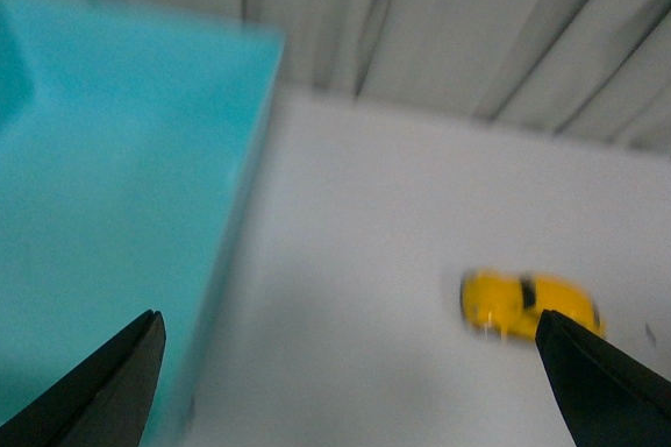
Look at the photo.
1. From the fingertips, how far forward (along the gripper axis) is the toy near column 526, row 303?
A) 58.1 inches
B) 13.8 inches
C) 28.3 inches
D) 6.7 inches
D)
2. For the toy near column 526, row 303, what's the left/right correction for the gripper?
A) right by 5.8 inches
B) left by 5.8 inches
A)
